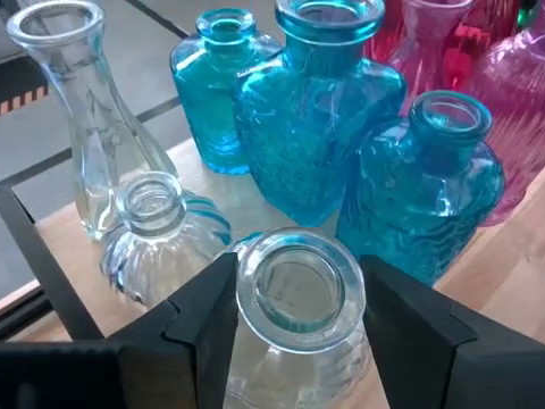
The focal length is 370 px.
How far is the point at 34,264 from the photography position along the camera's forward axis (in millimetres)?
181

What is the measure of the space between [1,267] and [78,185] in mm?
1448

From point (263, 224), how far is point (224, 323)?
6.05 inches

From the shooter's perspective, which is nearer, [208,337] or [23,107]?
[208,337]

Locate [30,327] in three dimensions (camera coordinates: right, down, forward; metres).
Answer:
(-0.229, 0.116, 0.342)

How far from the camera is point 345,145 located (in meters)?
0.164

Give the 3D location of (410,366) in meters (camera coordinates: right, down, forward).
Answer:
(0.029, 0.034, 0.076)

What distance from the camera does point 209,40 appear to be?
0.198 meters

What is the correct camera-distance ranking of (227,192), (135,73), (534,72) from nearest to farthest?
(534,72) < (227,192) < (135,73)

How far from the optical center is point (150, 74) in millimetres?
2126

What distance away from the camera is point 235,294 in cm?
9.5

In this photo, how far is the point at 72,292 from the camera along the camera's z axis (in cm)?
17.2

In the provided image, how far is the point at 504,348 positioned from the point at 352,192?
11.9 centimetres

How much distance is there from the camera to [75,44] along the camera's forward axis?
141 mm

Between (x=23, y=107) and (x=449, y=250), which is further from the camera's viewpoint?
(x=23, y=107)

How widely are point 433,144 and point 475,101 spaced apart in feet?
0.085

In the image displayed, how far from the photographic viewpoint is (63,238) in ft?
0.752
